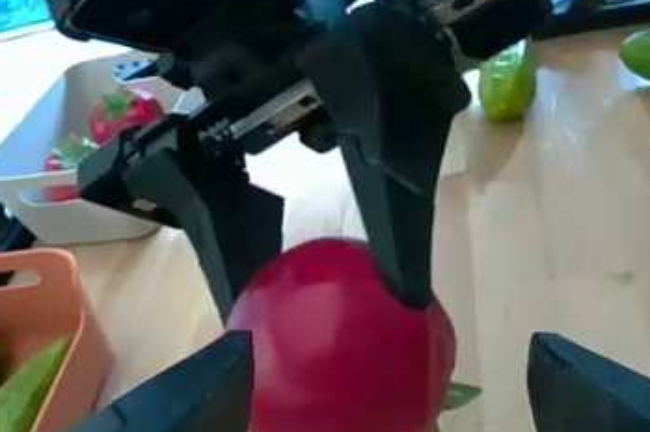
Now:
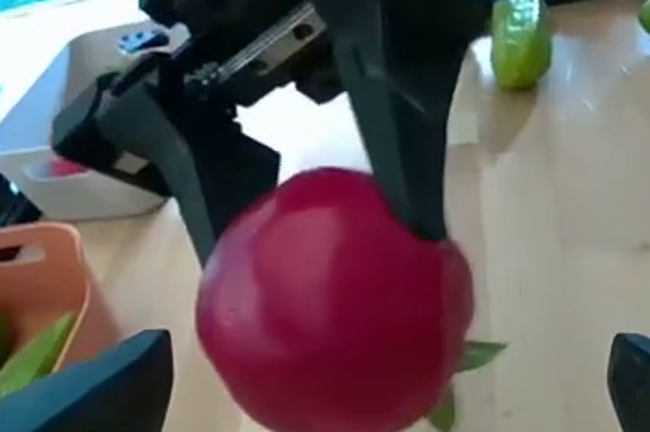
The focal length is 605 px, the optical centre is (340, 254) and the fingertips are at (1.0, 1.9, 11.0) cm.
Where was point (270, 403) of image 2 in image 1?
out of view
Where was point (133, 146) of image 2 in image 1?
[150, 195]
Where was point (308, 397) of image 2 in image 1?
out of view
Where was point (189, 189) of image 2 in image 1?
[205, 240]
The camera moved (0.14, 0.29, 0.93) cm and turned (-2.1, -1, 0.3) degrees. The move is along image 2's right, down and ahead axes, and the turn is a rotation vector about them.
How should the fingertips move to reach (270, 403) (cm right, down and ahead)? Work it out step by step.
Match in image 1: out of view, so can't triangulate
Depth: about 13.2 cm
Right of the camera = (x - centre x) * depth / focal length = (270 - 340) * 13.2 / 605 = -1.5 cm
Down from the camera = (y - centre y) * depth / focal length = (403 - 254) * 13.2 / 605 = 3.3 cm
Offset = (right, down, depth) - fingertips = (-1.5, 3.3, 13.2) - (1.0, 1.9, 11.0) = (-2.5, 1.4, 2.2) cm
Would closing now pinch that exact spot? no
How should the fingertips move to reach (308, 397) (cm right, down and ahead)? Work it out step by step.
Match in image 1: out of view, so can't triangulate
Depth: about 12.9 cm
Right of the camera = (x - centre x) * depth / focal length = (308 - 340) * 12.9 / 605 = -0.7 cm
Down from the camera = (y - centre y) * depth / focal length = (397 - 254) * 12.9 / 605 = 3.0 cm
Offset = (right, down, depth) - fingertips = (-0.7, 3.0, 12.9) - (1.0, 1.9, 11.0) = (-1.7, 1.1, 1.9) cm
Would closing now pinch that exact spot? maybe
